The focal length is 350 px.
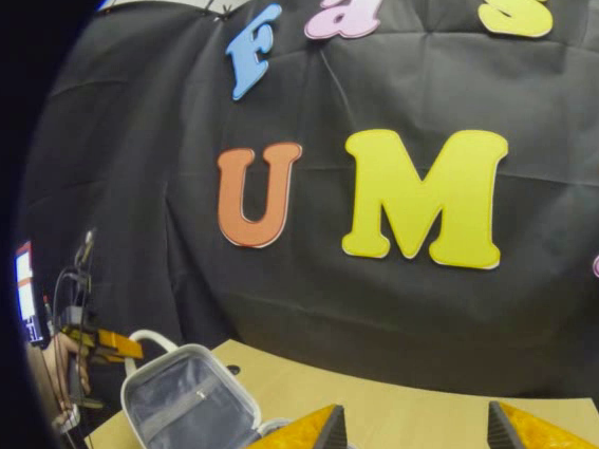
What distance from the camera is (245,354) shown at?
0.99 meters

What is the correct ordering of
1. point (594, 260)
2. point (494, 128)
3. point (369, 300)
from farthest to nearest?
point (369, 300) > point (494, 128) > point (594, 260)

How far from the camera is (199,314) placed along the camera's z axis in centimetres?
115.6

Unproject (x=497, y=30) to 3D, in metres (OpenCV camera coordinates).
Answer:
(0.387, -0.547, 0.601)

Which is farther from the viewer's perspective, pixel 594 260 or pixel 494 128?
pixel 494 128

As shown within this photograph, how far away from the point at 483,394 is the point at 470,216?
0.49m

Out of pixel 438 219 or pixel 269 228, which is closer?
pixel 438 219

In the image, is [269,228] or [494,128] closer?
[494,128]

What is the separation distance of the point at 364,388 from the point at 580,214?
68.3 cm

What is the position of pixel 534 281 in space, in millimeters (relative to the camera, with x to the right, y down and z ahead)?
(450, 113, 553)

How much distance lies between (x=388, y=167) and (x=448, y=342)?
0.46 m

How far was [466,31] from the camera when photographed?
0.64 meters

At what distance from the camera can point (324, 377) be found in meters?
0.83

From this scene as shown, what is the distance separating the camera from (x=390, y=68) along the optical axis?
29.16 inches

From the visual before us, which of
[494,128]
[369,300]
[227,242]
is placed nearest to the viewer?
[494,128]

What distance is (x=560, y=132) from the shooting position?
53.7 centimetres

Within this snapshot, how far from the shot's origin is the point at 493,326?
23.84 inches

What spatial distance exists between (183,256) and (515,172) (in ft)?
3.43

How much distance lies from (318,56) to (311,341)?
869mm

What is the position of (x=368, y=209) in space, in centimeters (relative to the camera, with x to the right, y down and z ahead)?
(15.0, -3.9, 76.0)

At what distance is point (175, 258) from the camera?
118.6 centimetres

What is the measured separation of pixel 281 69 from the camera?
0.92 metres

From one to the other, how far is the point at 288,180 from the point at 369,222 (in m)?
0.26
